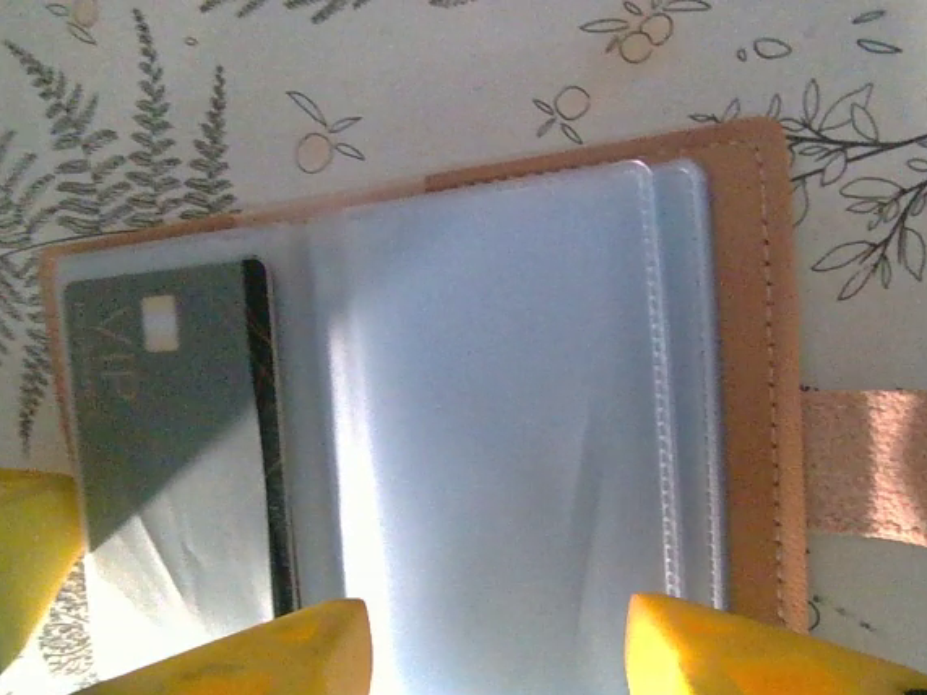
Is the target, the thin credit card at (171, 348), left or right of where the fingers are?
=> left
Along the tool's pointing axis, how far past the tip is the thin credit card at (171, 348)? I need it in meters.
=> 0.048m
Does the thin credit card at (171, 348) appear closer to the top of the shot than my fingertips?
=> yes
